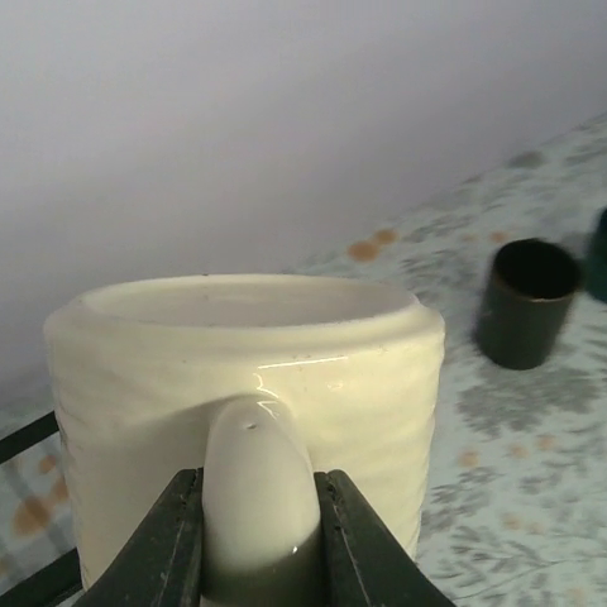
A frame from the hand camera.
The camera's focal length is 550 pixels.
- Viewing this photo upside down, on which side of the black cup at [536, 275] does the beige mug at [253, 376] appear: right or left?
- Right
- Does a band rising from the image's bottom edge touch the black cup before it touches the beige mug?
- No
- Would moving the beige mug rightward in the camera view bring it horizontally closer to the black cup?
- Yes
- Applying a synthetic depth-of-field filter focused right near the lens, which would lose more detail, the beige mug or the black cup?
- The black cup
